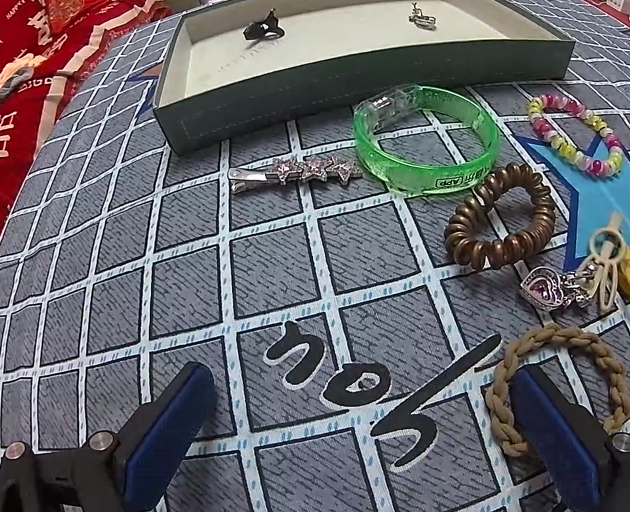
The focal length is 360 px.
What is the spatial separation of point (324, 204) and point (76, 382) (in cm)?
14.1

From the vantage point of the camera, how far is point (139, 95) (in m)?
0.261

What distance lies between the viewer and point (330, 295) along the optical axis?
13.3 centimetres

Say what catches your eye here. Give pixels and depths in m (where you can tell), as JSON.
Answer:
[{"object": "star hair clip", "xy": [300, 170], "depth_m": 0.161}, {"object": "black clip", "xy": [262, 29], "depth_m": 0.262}, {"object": "braided ring", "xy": [560, 387]}, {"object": "brown coil hair tie", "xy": [497, 225]}, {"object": "green bangle", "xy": [427, 144]}, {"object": "heart pendant", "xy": [543, 289], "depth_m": 0.115}]

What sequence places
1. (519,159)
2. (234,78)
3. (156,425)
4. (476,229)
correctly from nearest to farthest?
(156,425) < (476,229) < (519,159) < (234,78)

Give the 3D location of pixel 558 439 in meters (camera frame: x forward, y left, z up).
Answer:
(0.066, -0.060, -0.047)

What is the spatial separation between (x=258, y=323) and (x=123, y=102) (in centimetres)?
25.6

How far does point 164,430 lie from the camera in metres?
0.080

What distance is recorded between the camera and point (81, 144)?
0.238 m

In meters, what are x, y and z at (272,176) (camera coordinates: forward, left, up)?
(0.163, 0.020, 0.037)

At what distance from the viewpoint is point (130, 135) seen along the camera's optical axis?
0.224 m

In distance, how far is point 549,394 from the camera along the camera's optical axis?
0.078m

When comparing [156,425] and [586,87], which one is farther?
[586,87]

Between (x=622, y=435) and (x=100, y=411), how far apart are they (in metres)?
0.177

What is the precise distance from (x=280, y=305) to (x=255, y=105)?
0.113m

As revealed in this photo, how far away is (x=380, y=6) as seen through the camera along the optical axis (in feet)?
0.984

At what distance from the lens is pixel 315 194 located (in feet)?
0.532

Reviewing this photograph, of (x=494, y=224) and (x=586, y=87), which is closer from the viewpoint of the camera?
(x=494, y=224)
